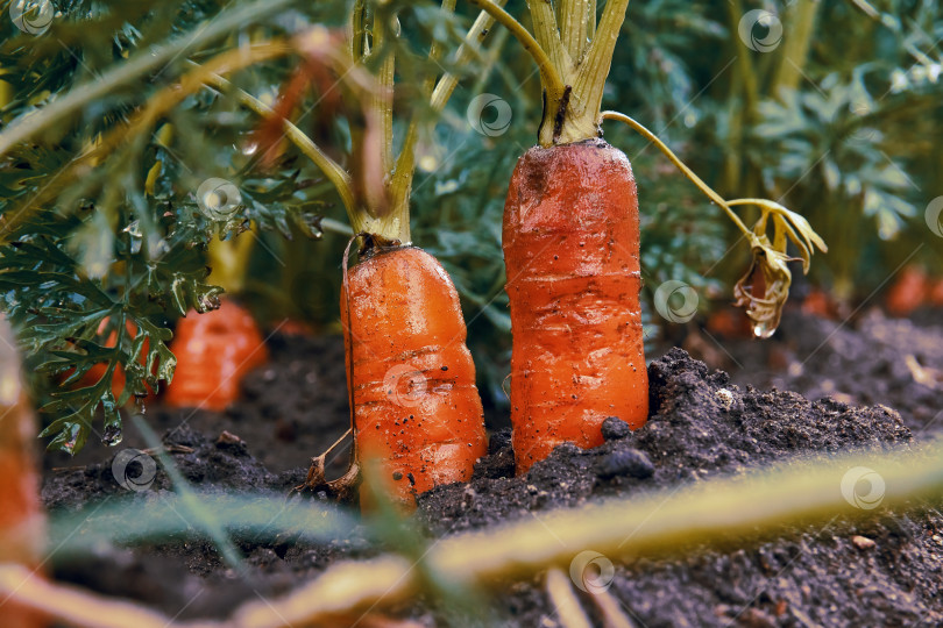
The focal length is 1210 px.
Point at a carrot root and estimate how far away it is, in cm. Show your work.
Pixel: (573, 298)
Edge pixels: (573, 442), (575, 144)
Size in the image = √((575 - 573)² + (442 - 144)²) = 298 px
Physical size ≈ 7.8 cm
Depth = focal length · physical size / size in the image = 1210 · 7.8 / 298 = 31.7 cm
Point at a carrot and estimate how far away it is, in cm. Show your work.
Pixel: (391, 282)
Edge pixels: (360, 2), (412, 505)
Size in the image = √((412 - 360)² + (505 - 2)²) = 506 px
Physical size ≈ 13.6 cm
Depth = focal length · physical size / size in the image = 1210 · 13.6 / 506 = 32.5 cm
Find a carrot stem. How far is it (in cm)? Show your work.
Pixel: (298, 142)
Edge pixels: (211, 75), (355, 205)
Size in the image = √((355 - 211)² + (205 - 75)²) = 194 px
Physical size ≈ 5.1 cm
Depth = focal length · physical size / size in the image = 1210 · 5.1 / 194 = 31.8 cm
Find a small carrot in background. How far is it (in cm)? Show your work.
Pixel: (218, 339)
Edge pixels: (201, 406), (243, 236)
Size in the image = √((243 - 201)² + (406 - 236)²) = 175 px
Physical size ≈ 7.7 cm
Depth = focal length · physical size / size in the image = 1210 · 7.7 / 175 = 53.2 cm
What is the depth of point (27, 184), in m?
0.33
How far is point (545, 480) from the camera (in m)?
0.29
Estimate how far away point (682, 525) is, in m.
0.27
